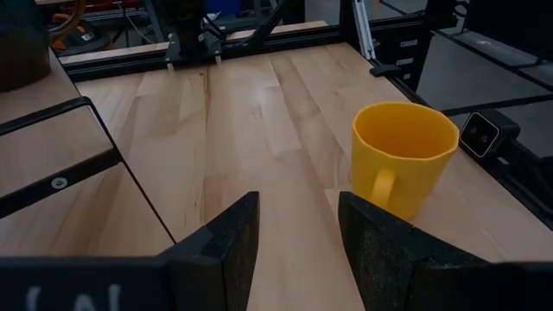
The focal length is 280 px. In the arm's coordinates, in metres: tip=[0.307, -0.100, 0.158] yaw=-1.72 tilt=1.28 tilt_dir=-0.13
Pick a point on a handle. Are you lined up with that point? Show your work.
Handle: at (383, 187)
Where the gripper would land if it went straight down: below the picture
Gap right in the picture: about 0.066 m
Gap up in the picture: about 0.085 m
Picture right, in the arm's axes = (cos(yaw), sin(yaw)) = (cos(-1.72), sin(-1.72)) = (-0.149, -0.989)
Picture up, in the arm's axes = (-sin(yaw), cos(yaw)) = (0.989, -0.149)
Move = gap right * picture right + gap up * picture up = 0.066 * (-0.149, -0.989) + 0.085 * (0.989, -0.149) = (0.074, -0.078) m
Goal = tip + move = (0.307, -0.100) + (0.074, -0.078) = (0.381, -0.178) m
Length of the move = sqrt(0.074^2 + (-0.078)^2) = 0.108 m
Lined up (within 0.02 m)? 0.108 >= 0.02, so no
